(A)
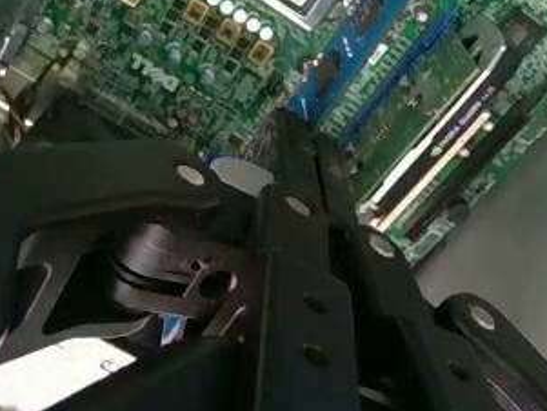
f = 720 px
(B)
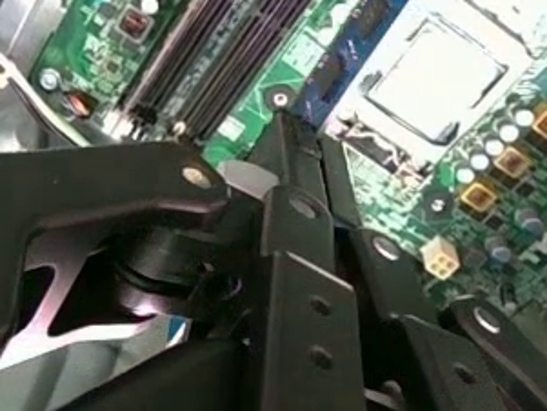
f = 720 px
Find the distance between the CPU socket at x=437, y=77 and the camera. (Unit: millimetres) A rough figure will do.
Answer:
~251mm
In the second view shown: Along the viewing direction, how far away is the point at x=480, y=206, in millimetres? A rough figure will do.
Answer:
~275mm
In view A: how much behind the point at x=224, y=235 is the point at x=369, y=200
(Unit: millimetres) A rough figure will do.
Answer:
~193mm
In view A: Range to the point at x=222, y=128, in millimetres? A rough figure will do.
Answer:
~374mm
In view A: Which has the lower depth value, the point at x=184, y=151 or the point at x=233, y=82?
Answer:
the point at x=184, y=151
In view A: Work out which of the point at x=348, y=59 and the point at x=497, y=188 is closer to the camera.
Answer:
the point at x=348, y=59
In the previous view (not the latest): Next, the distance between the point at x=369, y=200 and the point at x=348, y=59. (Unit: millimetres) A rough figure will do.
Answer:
~148mm
